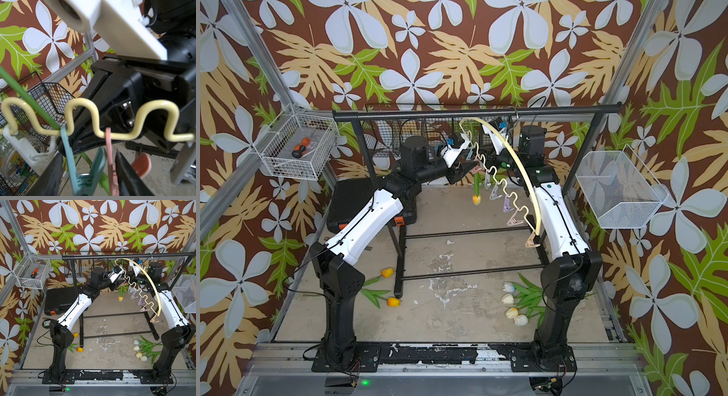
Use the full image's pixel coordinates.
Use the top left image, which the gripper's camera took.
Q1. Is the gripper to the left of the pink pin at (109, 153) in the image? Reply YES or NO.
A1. YES

